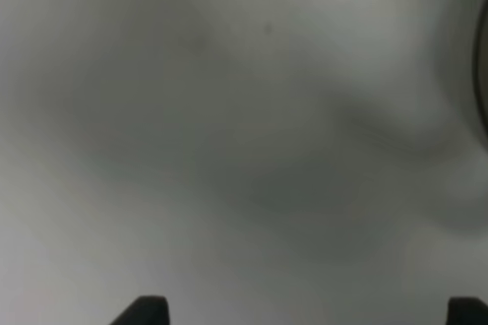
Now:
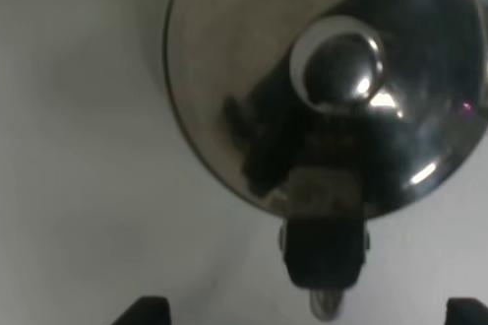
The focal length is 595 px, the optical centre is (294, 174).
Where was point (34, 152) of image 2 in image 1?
[322, 225]
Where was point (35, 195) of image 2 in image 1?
[326, 272]
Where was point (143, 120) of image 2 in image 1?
[438, 177]
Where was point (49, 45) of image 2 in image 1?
[331, 109]
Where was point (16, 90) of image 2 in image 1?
[300, 161]
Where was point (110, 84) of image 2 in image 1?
[399, 141]
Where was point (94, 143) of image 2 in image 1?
[386, 209]
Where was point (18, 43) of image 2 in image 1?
[299, 112]
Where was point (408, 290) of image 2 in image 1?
out of view
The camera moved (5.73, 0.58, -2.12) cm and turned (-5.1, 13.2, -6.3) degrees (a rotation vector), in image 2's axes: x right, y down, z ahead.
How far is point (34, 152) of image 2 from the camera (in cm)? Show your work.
Same point in image 1: (322, 225)
Lens distortion: small
Corrected for the turn = (322, 225) rotated by (5.1, -13.2, 6.3) degrees = (181, 167)
Parallax in x = 181 − 34 = 147 px
Pixels from centre = 181 − 294 = -113 px
Depth = (focal length × move right − pixels from centre × move ahead) / parallax = (595 × 5.73 − (-113) × (-2.12)) / 147 = (3409.35 − 239.56) / 147 = 3169.79 / 147 = 21.6 cm
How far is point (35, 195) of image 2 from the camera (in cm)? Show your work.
Same point in image 1: (326, 272)
Lens distortion: small
Corrected for the turn = (326, 272) rotated by (5.1, -13.2, 6.3) degrees = (180, 215)
Parallax in x = 180 − 35 = 145 px
Pixels from centre = 180 − 294 = -114 px
Depth = (focal length × move right − pixels from centre × move ahead) / parallax = (595 × 5.73 − (-114) × (-2.12)) / 145 = (3409.35 − 241.68) / 145 = 3167.67 / 145 = 21.8 cm
